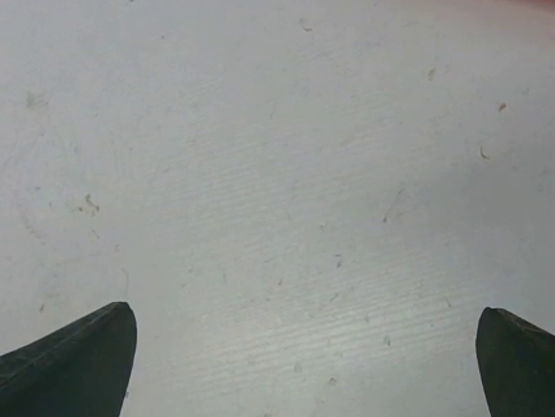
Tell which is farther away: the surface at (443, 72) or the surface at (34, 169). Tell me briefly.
The farther one is the surface at (34, 169).
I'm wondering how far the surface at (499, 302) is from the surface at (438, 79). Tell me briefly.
Straight line: 135 millimetres.
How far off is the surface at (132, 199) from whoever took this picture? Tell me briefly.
383 millimetres, roughly.
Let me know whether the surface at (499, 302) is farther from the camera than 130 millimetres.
yes
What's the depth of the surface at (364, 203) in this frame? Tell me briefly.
That's 330 millimetres.
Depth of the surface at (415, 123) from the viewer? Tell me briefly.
The depth is 332 millimetres.
